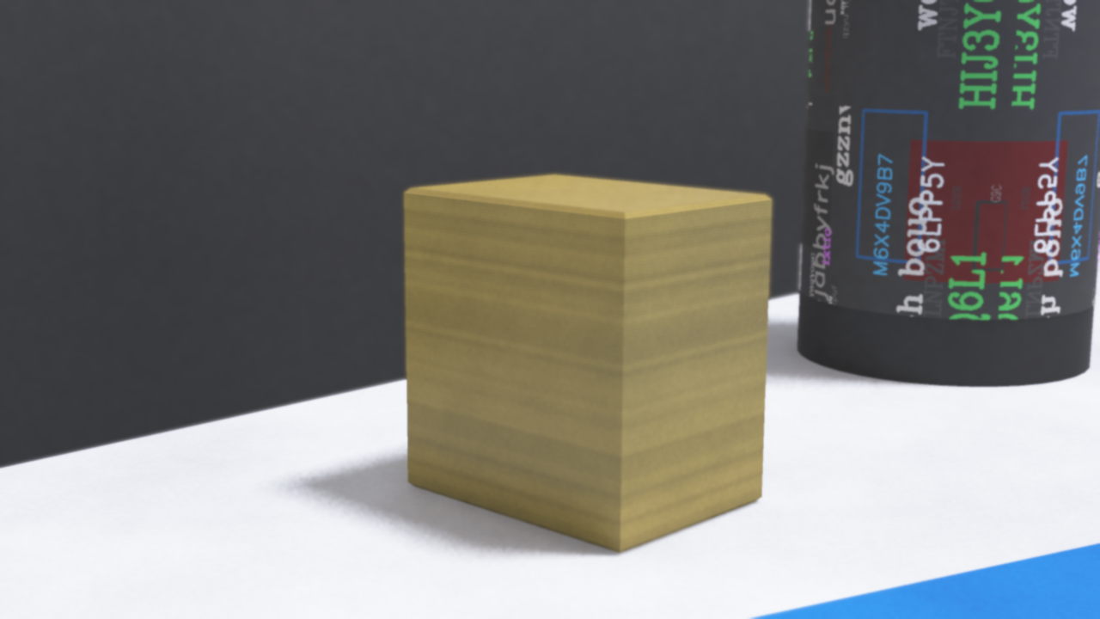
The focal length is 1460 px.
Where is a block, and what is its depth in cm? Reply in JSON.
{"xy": [588, 352], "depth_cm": 21.3}
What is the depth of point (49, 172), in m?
0.436
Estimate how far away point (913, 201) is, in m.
0.314
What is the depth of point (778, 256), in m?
0.723
